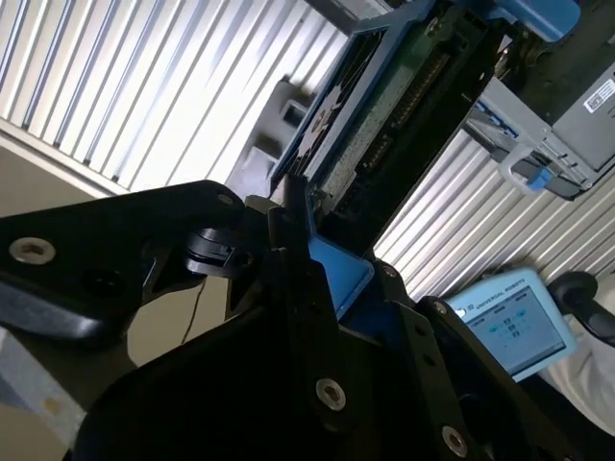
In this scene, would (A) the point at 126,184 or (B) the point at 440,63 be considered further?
(A) the point at 126,184

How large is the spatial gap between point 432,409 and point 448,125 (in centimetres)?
9.6

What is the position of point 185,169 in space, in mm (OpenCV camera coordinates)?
(-164, -81, 519)

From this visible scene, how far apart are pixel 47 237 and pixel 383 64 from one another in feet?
0.42

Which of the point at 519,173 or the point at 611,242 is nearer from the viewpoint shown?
the point at 519,173

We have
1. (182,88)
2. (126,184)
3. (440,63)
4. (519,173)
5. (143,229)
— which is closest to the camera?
(143,229)

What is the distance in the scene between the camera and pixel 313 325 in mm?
80

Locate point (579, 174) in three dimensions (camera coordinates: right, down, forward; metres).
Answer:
(0.246, -0.049, 0.337)

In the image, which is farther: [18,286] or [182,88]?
[182,88]

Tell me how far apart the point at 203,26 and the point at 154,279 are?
437 millimetres

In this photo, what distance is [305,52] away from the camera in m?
0.46

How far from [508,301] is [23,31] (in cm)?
73.6

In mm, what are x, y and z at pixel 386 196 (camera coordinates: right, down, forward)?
(30, -12, 139)

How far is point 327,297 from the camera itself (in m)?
0.09

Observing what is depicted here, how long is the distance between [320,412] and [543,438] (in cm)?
5.6

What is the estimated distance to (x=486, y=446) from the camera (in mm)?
89

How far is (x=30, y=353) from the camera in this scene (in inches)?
2.38

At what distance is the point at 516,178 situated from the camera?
368mm

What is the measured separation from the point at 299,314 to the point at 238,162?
453 millimetres

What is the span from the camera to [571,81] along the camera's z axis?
1.096ft

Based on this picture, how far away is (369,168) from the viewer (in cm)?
13.9

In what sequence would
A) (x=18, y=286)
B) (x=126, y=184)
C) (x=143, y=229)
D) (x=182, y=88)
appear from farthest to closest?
1. (x=126, y=184)
2. (x=182, y=88)
3. (x=143, y=229)
4. (x=18, y=286)

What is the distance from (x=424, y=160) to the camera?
13.5 cm
